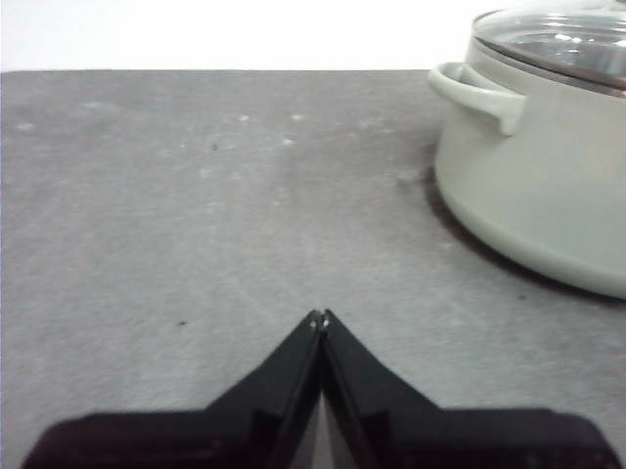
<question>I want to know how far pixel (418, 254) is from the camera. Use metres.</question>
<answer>Approximately 0.329 m.</answer>
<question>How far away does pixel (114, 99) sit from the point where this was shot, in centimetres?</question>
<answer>Estimated at 56.3 cm.</answer>
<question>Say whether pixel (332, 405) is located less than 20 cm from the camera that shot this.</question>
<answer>yes</answer>
